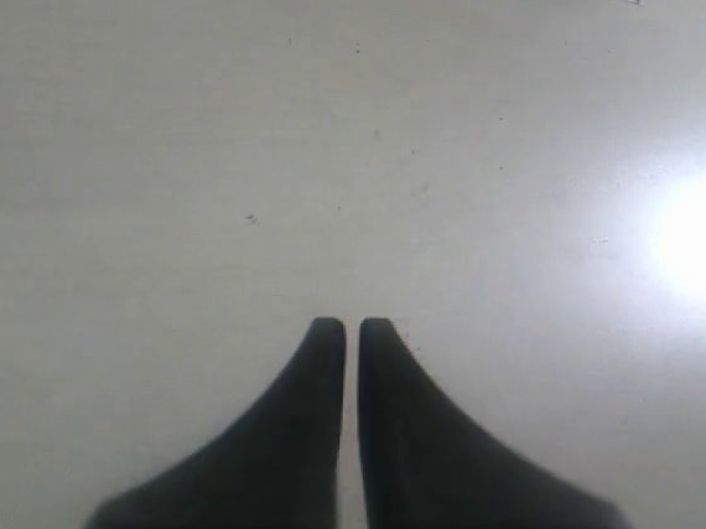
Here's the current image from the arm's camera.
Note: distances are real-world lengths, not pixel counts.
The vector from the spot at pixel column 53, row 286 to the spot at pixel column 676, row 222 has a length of 302 mm.
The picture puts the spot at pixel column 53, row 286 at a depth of 155 mm.
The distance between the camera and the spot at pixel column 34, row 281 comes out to 153 mm.
